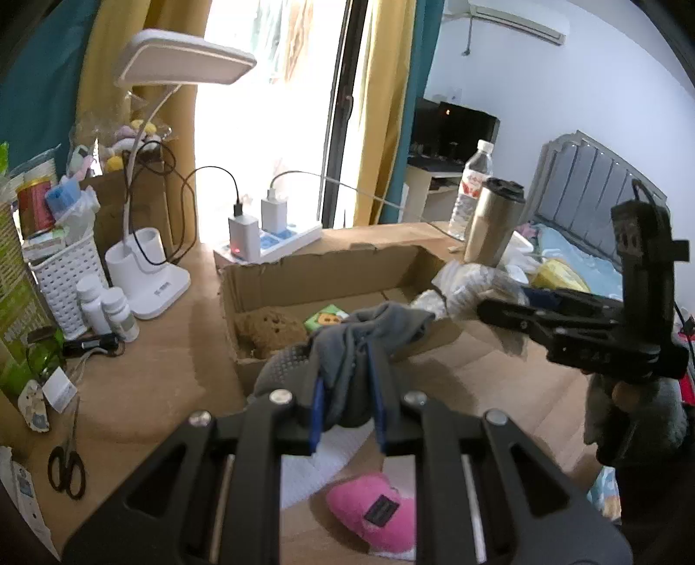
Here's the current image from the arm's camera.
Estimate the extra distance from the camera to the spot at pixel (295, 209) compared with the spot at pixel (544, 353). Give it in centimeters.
I'd say 156.7 cm.
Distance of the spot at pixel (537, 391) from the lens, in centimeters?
24.6 cm or so.
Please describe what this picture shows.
The picture shows a cluttered table in a bright room, with an open cardboard box, a white desk lamp, a power strip, bottles and other small items, while black gripper jaws hold a grey cloth item in the foreground.
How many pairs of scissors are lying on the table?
There is one pair of scissors on the table.
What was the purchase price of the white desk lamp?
The photo cannot show that.
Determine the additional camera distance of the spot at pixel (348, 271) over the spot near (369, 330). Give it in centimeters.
Looks like 20.3 cm.
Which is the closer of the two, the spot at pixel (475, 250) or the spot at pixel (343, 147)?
That's the spot at pixel (475, 250).
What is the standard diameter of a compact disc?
A standard compact disc is 120 millimetres in diameter.
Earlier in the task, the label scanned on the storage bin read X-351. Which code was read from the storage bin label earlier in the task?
X-351.
